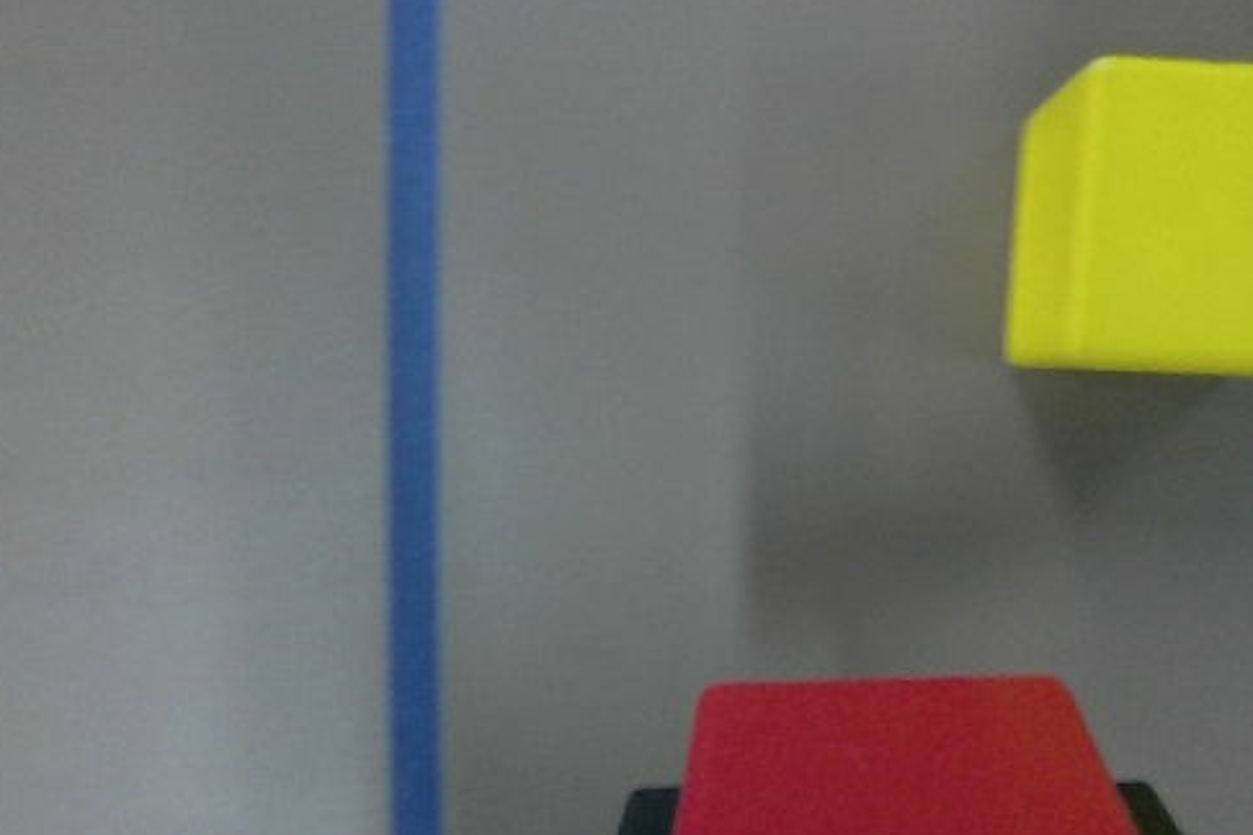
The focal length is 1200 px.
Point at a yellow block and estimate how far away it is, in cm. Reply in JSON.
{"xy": [1194, 197], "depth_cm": 19.1}
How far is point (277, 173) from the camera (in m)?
0.233
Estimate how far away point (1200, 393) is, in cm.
24.4
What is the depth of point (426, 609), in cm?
23.8
